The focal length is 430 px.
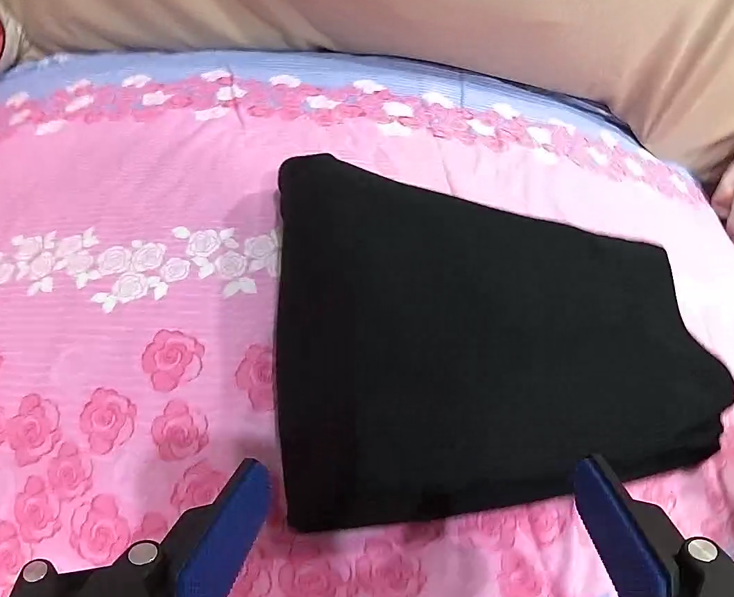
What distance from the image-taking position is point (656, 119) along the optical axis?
54.7cm

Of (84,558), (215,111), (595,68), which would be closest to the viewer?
(84,558)

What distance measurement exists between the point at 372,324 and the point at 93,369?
15.2 centimetres

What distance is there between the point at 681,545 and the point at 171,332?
9.32 inches

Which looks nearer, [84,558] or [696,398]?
[84,558]

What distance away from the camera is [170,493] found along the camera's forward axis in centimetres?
16.6

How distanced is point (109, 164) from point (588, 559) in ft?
1.45

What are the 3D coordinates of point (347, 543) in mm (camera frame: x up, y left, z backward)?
(-105, 11, -166)

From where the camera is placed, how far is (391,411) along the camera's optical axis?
173 millimetres

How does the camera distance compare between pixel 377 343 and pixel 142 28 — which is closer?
pixel 377 343

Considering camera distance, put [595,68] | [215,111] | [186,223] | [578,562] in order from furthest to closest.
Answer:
[595,68], [215,111], [186,223], [578,562]

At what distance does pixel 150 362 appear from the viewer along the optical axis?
0.674 ft

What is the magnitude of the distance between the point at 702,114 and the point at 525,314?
2.069ft

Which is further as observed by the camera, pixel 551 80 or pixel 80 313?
pixel 551 80

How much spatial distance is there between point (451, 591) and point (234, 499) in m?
0.12

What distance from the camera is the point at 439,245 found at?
23.1cm

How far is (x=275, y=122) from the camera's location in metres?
0.40

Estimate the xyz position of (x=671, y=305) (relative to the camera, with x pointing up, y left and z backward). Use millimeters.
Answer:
(1, -216, -253)

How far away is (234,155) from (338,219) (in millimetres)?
166

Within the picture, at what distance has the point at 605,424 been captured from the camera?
180 millimetres

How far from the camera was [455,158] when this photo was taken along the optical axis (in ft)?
1.37

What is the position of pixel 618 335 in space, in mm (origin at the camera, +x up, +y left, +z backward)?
(-19, -145, -219)

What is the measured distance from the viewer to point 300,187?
253mm
